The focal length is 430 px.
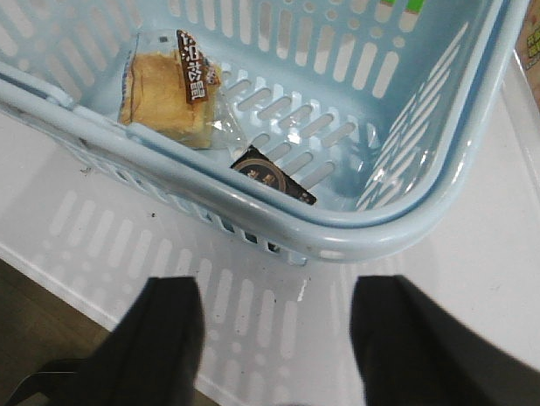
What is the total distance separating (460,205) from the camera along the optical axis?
0.381 meters

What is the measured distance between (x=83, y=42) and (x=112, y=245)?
173mm

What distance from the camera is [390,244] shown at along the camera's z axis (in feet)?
0.568

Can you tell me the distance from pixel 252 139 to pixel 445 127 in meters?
0.223

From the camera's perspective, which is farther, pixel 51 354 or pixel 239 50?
pixel 51 354

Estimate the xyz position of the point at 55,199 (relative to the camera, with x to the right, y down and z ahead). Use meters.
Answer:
(-0.185, -0.003, 0.373)

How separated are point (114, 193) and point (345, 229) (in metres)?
0.264

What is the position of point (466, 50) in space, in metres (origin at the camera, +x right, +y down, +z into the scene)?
(0.103, -0.080, 0.227)

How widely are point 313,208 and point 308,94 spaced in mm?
261

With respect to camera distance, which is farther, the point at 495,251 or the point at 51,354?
the point at 51,354

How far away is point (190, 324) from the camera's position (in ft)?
0.321

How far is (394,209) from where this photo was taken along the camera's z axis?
0.581 feet

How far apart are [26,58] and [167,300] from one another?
29.5 centimetres

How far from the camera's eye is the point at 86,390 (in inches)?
3.06

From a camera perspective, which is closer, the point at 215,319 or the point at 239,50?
the point at 215,319

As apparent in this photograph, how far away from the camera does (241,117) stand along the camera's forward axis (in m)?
0.405

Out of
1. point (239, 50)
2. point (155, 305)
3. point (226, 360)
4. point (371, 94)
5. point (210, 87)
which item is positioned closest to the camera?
point (155, 305)

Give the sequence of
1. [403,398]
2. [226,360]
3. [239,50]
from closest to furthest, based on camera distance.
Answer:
1. [403,398]
2. [226,360]
3. [239,50]

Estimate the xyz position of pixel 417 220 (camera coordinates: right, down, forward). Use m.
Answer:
(0.059, 0.007, 0.175)

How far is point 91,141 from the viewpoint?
18.8 cm

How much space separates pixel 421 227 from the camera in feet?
0.577

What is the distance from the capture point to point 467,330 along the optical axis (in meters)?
0.084

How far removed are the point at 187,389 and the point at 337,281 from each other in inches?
10.58
